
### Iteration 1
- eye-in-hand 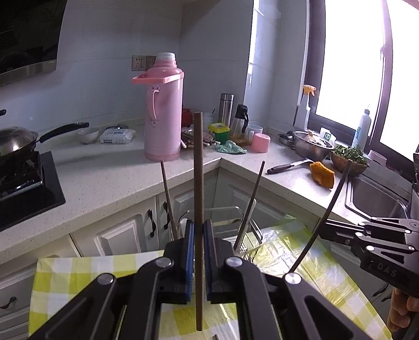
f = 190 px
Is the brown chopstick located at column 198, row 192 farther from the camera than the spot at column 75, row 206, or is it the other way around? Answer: The spot at column 75, row 206.
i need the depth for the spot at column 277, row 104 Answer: Roughly 1.085 metres.
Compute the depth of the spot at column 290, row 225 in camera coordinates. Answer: Roughly 0.562 metres.
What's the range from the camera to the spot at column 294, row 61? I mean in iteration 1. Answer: Roughly 0.910 metres.
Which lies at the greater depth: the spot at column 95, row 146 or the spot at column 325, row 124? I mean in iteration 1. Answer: The spot at column 325, row 124.

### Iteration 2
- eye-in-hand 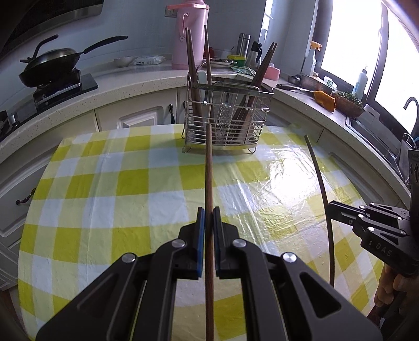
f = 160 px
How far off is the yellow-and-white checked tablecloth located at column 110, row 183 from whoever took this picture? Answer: Roughly 0.246 metres.
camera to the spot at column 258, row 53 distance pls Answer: Roughly 0.620 metres.
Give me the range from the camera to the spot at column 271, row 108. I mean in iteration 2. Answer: Roughly 0.601 metres.
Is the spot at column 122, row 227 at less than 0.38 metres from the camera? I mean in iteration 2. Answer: Yes.
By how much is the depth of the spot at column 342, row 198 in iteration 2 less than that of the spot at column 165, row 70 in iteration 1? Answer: 0.224 metres.
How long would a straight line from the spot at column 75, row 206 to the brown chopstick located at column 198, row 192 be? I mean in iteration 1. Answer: Roughly 0.428 metres.
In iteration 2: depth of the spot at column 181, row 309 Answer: Roughly 0.134 metres.
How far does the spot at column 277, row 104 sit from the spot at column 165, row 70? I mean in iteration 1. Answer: Roughly 0.800 metres.
